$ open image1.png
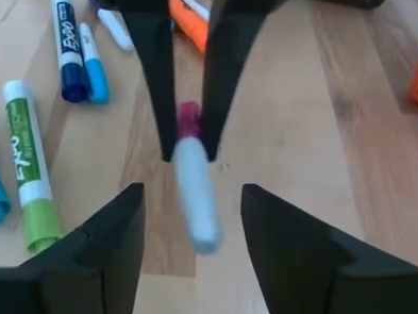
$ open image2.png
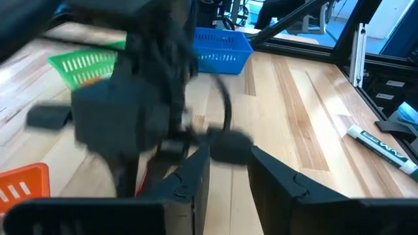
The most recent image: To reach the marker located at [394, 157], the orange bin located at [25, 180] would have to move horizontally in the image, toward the right.
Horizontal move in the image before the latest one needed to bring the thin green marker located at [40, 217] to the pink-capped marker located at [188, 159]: right.
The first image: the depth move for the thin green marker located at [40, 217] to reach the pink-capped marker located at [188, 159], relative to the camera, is closer
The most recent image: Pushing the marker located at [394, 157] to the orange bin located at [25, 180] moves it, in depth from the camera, closer
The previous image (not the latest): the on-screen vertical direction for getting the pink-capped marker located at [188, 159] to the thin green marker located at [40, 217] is down
